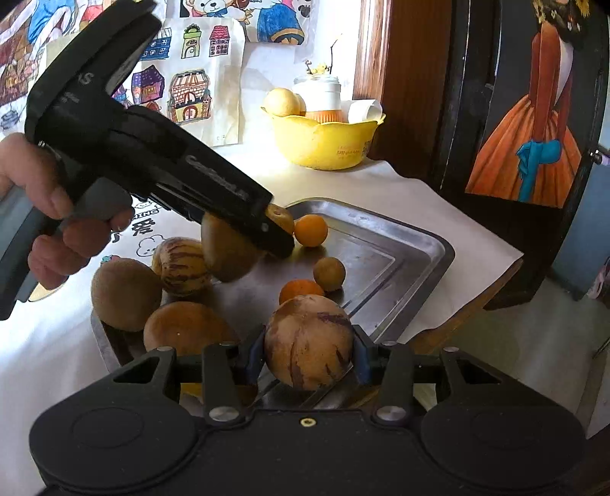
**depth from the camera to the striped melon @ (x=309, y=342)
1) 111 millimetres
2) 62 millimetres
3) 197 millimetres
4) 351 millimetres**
1

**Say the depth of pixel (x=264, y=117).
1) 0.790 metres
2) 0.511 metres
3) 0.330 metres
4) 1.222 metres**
2

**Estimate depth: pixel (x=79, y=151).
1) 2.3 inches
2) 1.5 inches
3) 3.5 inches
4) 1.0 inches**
3

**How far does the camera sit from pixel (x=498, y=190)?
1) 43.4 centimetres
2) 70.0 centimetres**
2

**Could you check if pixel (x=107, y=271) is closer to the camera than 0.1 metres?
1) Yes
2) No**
2

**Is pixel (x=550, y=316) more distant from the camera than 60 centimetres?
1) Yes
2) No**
1

